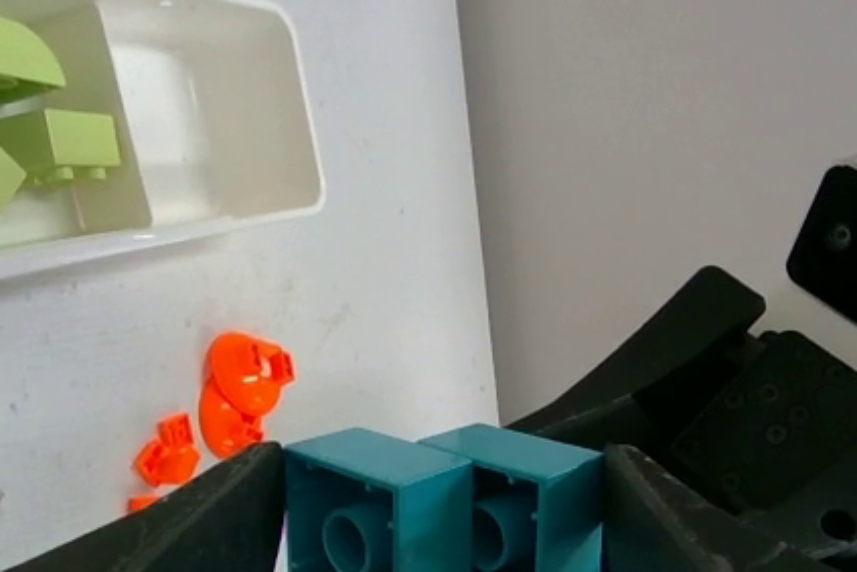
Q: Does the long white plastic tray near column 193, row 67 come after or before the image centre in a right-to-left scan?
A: after
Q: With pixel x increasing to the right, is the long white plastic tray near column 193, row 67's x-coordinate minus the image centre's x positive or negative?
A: negative
